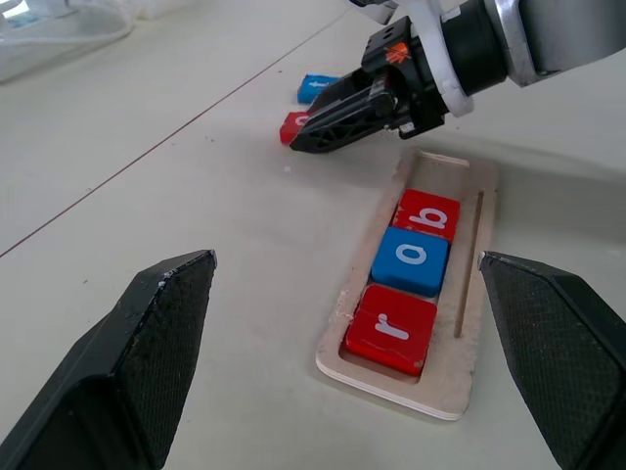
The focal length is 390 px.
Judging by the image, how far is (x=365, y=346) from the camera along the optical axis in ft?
0.517

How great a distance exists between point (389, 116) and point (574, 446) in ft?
0.617

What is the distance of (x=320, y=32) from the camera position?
1.440 ft

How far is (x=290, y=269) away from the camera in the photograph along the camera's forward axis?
197 millimetres

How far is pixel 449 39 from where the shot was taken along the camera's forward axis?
0.643 feet

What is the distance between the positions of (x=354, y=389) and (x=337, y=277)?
0.057m

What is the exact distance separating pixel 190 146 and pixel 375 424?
0.223m

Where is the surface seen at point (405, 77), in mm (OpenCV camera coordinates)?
(50, -88, 211)

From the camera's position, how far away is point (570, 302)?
7.0cm

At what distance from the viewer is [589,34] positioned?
16.7 cm

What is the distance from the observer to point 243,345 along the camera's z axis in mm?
170

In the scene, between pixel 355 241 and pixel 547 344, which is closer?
pixel 547 344

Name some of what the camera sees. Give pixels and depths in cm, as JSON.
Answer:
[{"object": "red block", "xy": [390, 330], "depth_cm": 16.1}, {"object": "wooden tray", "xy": [469, 324], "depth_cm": 17.0}, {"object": "blue block", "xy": [411, 260], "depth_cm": 18.8}]

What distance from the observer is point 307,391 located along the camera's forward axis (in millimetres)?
157

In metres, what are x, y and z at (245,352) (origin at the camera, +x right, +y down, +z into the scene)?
(-0.030, 0.050, 0.168)

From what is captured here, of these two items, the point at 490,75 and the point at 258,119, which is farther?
the point at 258,119

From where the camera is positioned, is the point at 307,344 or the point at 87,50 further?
the point at 87,50
